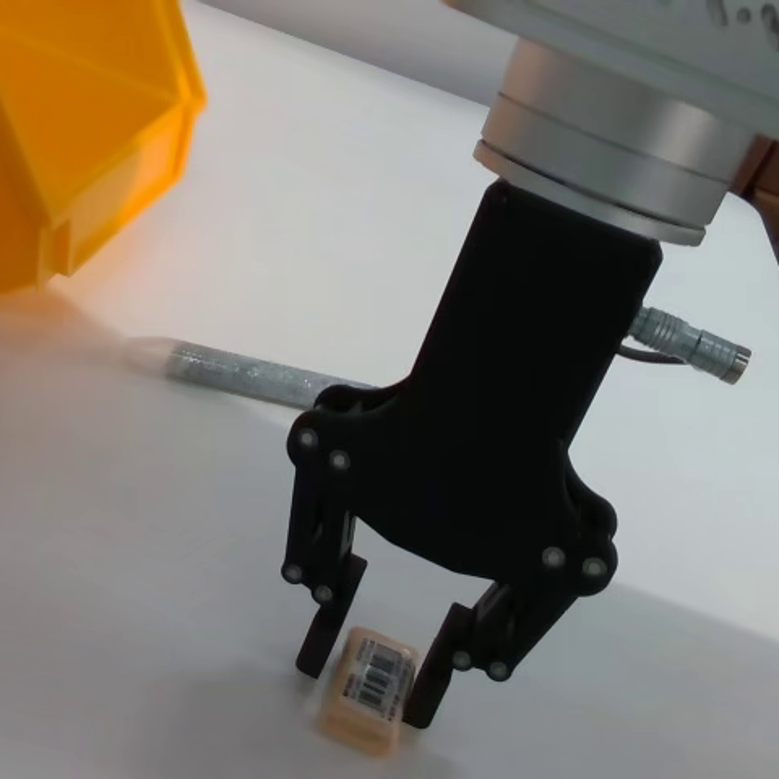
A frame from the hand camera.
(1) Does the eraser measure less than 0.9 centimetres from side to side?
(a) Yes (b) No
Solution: b
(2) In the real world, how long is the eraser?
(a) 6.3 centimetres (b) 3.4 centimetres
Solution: b
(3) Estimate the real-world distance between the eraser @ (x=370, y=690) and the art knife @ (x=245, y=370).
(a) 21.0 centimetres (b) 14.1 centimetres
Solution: b
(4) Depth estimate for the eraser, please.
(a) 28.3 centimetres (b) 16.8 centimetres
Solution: a
